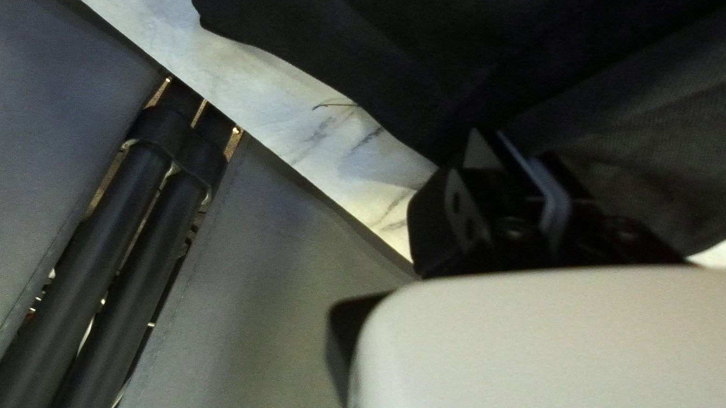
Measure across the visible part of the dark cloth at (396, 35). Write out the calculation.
Physical span ≈ 13.2 cm
Edges: (223, 35), (669, 35)
Apparent span = 669 − 223 = 446 px
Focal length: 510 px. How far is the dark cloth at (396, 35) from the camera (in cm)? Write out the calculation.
Distance = focal length × physical span ÷ apparent span = 510 × 13.2 ÷ 446 = 15.1 cm
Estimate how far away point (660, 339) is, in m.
0.07
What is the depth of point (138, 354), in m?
0.20
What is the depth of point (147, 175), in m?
0.22
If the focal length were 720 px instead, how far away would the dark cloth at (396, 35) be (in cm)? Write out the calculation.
Distance = focal length × physical span ÷ apparent span = 720 × 13.2 ÷ 446 = 21.3 cm
